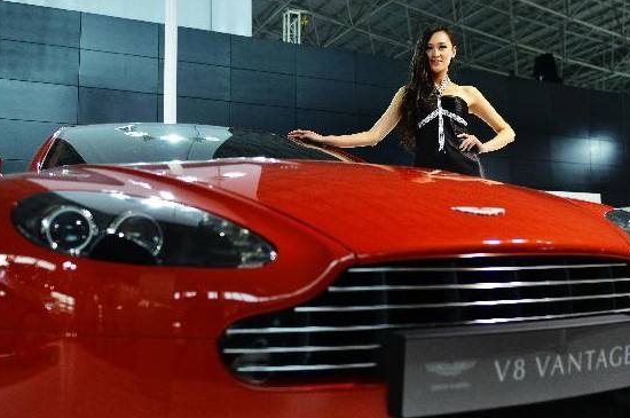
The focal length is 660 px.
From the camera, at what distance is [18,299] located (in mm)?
953

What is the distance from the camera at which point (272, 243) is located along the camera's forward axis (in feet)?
3.14

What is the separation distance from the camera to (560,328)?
38.4 inches

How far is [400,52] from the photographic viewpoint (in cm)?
1803

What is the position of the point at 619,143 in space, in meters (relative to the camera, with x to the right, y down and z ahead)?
(4.80, -1.03, 9.92)

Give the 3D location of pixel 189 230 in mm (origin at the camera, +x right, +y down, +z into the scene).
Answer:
(-178, 32, 976)

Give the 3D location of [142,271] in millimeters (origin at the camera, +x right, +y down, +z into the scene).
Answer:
(-230, 85, 920)

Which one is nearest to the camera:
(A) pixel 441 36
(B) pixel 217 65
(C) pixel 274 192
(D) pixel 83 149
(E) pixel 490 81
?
(C) pixel 274 192

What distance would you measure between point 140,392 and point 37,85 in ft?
20.7

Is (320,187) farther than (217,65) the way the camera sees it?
No

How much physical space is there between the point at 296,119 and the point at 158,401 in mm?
6965

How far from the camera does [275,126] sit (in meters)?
7.66

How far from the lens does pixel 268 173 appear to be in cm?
136

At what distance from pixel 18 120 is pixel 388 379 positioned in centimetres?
633

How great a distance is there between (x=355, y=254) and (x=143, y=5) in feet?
21.9

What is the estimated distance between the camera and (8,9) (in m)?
6.54

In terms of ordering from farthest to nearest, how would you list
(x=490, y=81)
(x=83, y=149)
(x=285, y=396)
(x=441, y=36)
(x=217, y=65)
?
(x=490, y=81) > (x=217, y=65) > (x=441, y=36) > (x=83, y=149) > (x=285, y=396)

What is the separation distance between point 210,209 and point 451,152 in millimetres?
1532

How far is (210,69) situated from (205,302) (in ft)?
21.9

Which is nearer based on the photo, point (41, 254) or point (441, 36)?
point (41, 254)

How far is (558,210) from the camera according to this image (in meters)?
1.31

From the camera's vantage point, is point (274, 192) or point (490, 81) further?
point (490, 81)

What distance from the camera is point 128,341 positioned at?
893 millimetres
